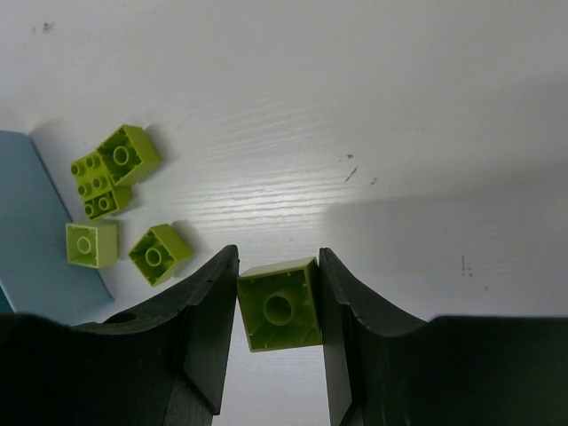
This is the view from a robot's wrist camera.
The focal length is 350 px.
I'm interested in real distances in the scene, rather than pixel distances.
(1) Measure the spot at column 243, row 153 to the spot at column 201, row 367, straight line.
Solution: Estimated: 173mm.
(2) What's the camera's distance to the spot at column 243, row 153?
Solution: 239mm.
(3) The spot at column 201, row 367: less than 40mm from camera?
Solution: no
(4) Tell me how far into the scene the spot at column 353, row 325 sits, measured from the camera.
Solution: It's roughly 70mm from the lens.
(5) dist the spot at column 117, row 85 to the spot at column 506, row 115?
Solution: Close to 266mm.
